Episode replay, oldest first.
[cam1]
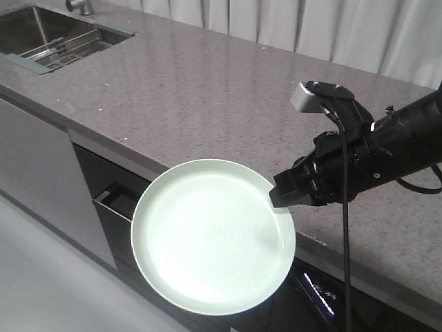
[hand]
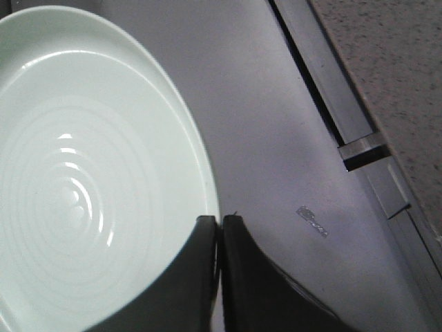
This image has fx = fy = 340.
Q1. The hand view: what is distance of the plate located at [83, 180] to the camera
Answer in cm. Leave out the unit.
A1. 16

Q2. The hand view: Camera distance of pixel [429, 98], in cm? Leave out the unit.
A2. 25

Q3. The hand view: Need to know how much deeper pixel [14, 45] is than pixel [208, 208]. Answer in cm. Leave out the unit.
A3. 3

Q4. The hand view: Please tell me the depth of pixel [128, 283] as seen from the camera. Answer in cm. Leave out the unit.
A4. 15

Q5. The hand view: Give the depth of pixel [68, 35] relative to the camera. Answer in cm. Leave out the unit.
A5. 15

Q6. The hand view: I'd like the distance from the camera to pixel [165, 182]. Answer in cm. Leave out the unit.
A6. 14

